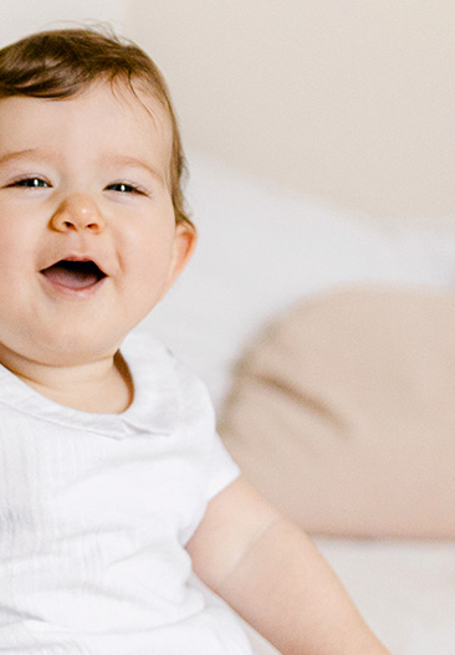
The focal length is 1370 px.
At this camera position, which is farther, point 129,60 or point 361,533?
point 361,533

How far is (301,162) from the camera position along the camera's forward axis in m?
2.28

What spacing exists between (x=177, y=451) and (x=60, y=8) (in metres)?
1.61

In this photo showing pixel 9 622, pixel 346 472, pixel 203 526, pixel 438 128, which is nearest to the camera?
pixel 9 622

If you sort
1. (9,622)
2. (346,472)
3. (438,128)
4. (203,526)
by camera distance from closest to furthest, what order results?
(9,622) → (203,526) → (346,472) → (438,128)

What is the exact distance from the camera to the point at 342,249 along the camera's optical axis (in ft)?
6.23

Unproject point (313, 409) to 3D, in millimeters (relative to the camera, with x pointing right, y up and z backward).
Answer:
(104, -99, -1651)

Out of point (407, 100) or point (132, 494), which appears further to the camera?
point (407, 100)

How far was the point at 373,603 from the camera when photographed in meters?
1.31

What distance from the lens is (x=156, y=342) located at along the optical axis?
1.04m

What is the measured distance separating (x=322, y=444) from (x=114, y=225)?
77 cm

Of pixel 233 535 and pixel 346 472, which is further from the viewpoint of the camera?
pixel 346 472

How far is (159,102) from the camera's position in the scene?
3.08ft

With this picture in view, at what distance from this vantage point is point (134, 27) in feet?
8.15

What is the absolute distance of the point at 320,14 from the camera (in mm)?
2235

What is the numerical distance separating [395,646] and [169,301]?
0.73 m

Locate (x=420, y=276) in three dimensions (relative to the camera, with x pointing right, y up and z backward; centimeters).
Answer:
(28, 7, -196)

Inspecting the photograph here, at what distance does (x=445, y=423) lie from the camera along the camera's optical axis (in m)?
1.61

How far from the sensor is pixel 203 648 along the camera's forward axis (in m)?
0.89

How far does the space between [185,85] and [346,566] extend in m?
1.14

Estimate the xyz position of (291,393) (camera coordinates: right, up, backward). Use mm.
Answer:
(79, -81, -1679)

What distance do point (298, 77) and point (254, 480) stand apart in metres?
0.90

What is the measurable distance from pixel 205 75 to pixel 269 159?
191mm
